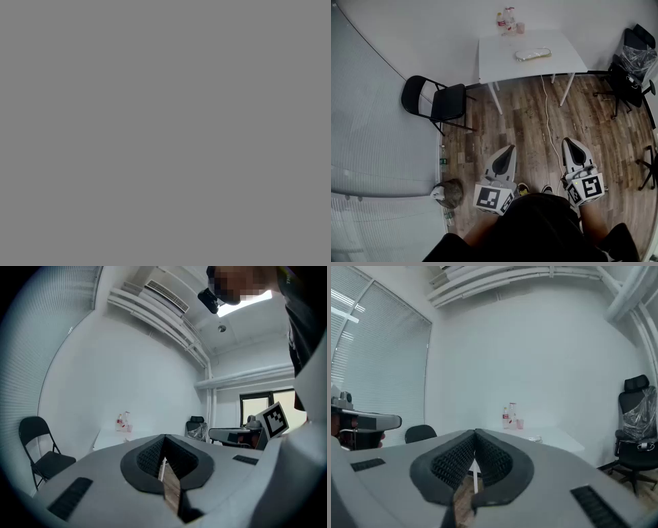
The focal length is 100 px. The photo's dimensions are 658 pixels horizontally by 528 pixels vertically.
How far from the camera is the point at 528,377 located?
116.9 centimetres

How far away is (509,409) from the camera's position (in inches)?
46.82

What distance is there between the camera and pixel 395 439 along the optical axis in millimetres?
791

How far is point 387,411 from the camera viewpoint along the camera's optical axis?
0.726 metres

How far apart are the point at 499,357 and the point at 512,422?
0.795 metres

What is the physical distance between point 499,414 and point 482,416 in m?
0.223

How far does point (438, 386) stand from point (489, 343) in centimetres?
101.3

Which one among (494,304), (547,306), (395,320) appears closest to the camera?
(395,320)

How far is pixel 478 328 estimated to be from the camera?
4.352 feet

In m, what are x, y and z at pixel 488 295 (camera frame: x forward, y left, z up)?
(1.310, 0.032, 1.806)

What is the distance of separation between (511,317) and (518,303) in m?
0.331

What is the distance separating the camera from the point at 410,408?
1009 mm

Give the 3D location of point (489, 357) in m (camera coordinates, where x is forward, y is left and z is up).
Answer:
(1.281, 0.062, 0.530)

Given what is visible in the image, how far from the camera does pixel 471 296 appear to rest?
4.563ft

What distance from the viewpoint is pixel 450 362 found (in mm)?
1421

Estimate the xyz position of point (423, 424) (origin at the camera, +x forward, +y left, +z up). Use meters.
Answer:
(1.187, 0.941, -0.409)

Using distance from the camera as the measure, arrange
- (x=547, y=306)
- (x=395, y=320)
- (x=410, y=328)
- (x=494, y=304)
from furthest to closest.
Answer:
1. (x=494, y=304)
2. (x=547, y=306)
3. (x=410, y=328)
4. (x=395, y=320)

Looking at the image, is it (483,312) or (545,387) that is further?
(483,312)

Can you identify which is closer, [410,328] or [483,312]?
[410,328]

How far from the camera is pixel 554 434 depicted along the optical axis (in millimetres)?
849

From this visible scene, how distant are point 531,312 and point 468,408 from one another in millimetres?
1644

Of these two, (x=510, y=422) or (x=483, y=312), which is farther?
(x=483, y=312)

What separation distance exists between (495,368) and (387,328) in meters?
1.444
